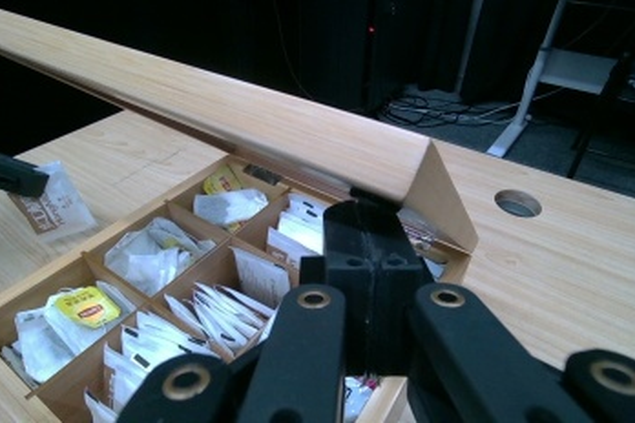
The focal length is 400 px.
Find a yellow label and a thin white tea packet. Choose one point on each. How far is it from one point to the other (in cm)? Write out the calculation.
Yellow label: pixel (86, 307), depth ~ 24.6 cm
Thin white tea packet: pixel (57, 212), depth ~ 34.7 cm
Gap in the image plane ~ 10.4 cm
Depth gap = 34.7 - 24.6 = 10.1 cm
Straight-line distance = sqrt(gap in the image plane**2 + depth gap**2) = sqrt(10.4**2 + 10.1**2) = 14.5 cm
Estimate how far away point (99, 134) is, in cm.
53.7
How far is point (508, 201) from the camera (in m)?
0.45
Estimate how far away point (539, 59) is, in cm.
172.3
